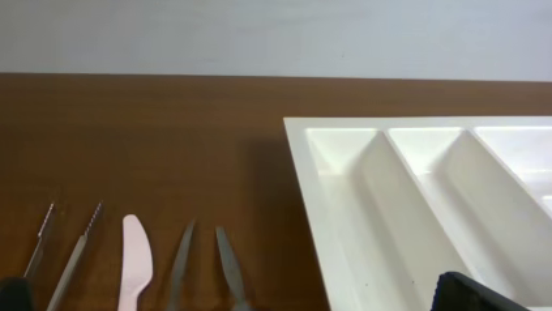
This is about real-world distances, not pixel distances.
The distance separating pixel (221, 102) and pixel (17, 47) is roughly 31.2 centimetres.
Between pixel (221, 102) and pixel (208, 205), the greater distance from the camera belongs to pixel (221, 102).
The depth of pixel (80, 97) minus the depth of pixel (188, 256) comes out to 21.2 centimetres.
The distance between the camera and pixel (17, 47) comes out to 56.9 centimetres.
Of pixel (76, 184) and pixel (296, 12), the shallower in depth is pixel (76, 184).
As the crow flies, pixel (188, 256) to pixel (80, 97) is 32.4 centimetres.
